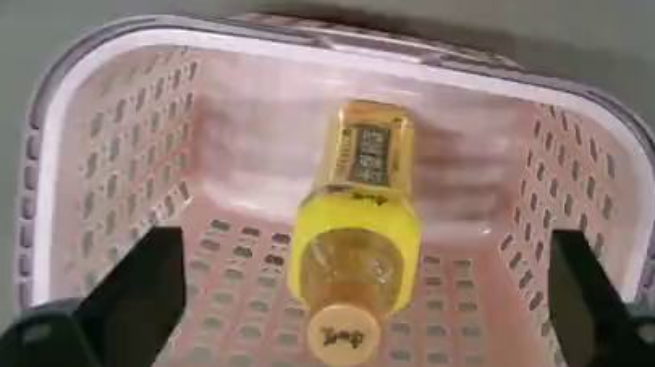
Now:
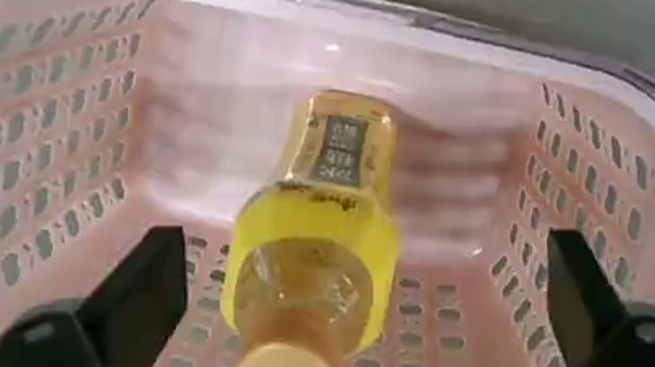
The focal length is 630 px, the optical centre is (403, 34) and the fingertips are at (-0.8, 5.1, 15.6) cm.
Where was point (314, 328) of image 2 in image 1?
[361, 295]
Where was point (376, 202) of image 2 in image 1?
[402, 197]
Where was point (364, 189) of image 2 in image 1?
[393, 187]
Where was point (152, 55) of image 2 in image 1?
[206, 78]
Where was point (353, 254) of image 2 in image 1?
[387, 239]
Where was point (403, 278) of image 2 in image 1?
[426, 256]
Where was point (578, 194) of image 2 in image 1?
[566, 182]
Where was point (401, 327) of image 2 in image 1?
[426, 295]
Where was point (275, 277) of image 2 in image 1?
[329, 258]
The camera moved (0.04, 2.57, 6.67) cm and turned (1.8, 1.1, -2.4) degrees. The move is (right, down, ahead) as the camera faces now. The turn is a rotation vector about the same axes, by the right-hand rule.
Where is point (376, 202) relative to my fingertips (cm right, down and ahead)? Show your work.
In image 1: (402, 197)
Lens distortion: small
With the camera's turn undone = (402, 197) rotated by (-1.8, -1.1, 2.4) degrees = (383, 218)
Shift in y = 218 - 202 = 16 px
Pixels from centre = 218 - 34 = 184 px
Depth = (focal length · move down - pixels from centre · move ahead) / shift = (630 · 2.57 - 184 · 6.67) / 16 = (1619.1 - 1227.28) / 16 = 391.82 / 16 = 24.5 cm
Right of the camera = (x - centre x) · depth / focal length = (376 - 403) · 24.5 / 630 = -1.1 cm
Down from the camera = (y - centre y) · depth / focal length = (202 - 34) · 24.5 / 630 = 6.5 cm
Offset = (right, down, depth) - fingertips = (-1.1, 6.5, 24.5) - (-0.8, 5.1, 15.6) = (-0.3, 1.4, 8.9) cm
Between the fingers? no
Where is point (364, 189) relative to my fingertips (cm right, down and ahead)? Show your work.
In image 1: (393, 187)
Lens distortion: small
With the camera's turn undone = (393, 187) rotated by (-1.8, -1.1, 2.4) degrees = (374, 207)
Shift in y = 207 - 189 = 18 px
Pixels from centre = 207 - 34 = 173 px
Depth = (focal length · move down - pixels from centre · move ahead) / shift = (630 · 2.57 - 173 · 6.67) / 18 = (1619.1 - 1153.91) / 18 = 465.19 / 18 = 25.8 cm
Right of the camera = (x - centre x) · depth / focal length = (364 - 403) · 25.8 / 630 = -1.6 cm
Down from the camera = (y - centre y) · depth / focal length = (189 - 34) · 25.8 / 630 = 6.3 cm
Offset = (right, down, depth) - fingertips = (-1.6, 6.3, 25.8) - (-0.8, 5.1, 15.6) = (-0.8, 1.2, 10.2) cm
Between the fingers? no
